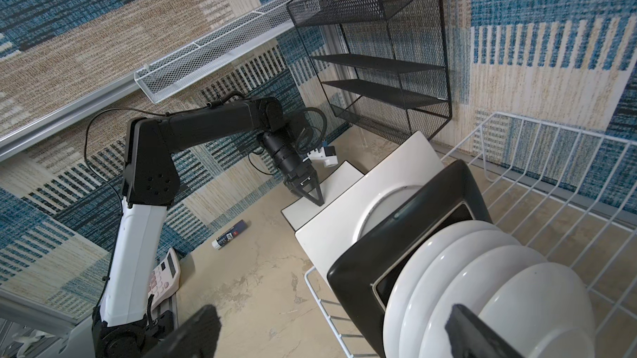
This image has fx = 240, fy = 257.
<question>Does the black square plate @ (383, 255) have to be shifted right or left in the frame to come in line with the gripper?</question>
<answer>left</answer>
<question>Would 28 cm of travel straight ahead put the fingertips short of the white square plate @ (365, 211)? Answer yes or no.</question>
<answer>No.</answer>
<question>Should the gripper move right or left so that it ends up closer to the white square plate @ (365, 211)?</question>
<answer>right</answer>
